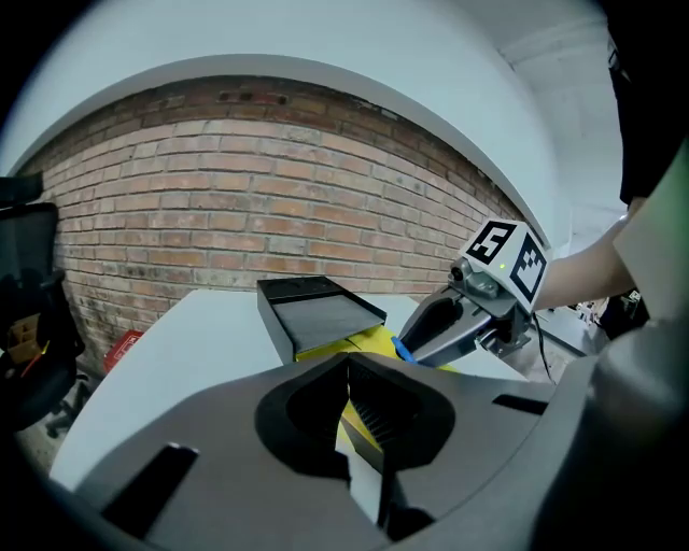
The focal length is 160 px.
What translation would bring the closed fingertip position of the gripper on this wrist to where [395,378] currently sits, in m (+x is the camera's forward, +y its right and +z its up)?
(-0.044, 0.015, 0.006)

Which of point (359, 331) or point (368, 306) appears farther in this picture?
point (368, 306)

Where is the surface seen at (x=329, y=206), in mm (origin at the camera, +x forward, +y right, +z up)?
(489, -49, 217)

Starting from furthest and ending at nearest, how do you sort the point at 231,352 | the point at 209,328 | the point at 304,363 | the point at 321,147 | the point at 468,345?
the point at 321,147, the point at 209,328, the point at 231,352, the point at 468,345, the point at 304,363

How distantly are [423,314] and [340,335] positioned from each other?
0.138m

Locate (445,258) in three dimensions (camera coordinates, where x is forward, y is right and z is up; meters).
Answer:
(0.712, 0.480, 0.077)

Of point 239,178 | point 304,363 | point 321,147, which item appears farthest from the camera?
point 321,147

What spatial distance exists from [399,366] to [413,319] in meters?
0.137

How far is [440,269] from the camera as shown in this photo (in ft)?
2.365

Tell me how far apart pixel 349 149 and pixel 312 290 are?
45.9 cm

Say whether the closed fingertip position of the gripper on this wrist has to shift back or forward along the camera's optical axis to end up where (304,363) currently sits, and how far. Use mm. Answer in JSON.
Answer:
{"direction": "back", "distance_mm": 26}

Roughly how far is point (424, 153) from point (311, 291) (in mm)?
679

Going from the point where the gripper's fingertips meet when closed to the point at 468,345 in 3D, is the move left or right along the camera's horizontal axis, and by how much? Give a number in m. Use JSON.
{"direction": "right", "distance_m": 0.117}

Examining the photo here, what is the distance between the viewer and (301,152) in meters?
0.414

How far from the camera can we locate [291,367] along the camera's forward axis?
7.6 cm

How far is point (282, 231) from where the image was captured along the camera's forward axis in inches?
18.37

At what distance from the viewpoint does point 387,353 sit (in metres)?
0.307

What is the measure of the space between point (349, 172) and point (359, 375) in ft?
1.803

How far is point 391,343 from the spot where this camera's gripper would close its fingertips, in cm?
23.7

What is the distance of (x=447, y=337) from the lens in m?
0.141

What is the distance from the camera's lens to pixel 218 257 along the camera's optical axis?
423 millimetres

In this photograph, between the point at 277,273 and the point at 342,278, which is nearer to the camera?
the point at 277,273

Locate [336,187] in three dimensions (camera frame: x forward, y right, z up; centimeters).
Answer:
(47.8, -2.9, 27.5)

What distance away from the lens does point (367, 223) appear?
0.544 meters

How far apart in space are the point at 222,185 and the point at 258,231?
18.0 cm

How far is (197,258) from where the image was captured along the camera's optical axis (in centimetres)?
40.1

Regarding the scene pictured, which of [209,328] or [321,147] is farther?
[321,147]
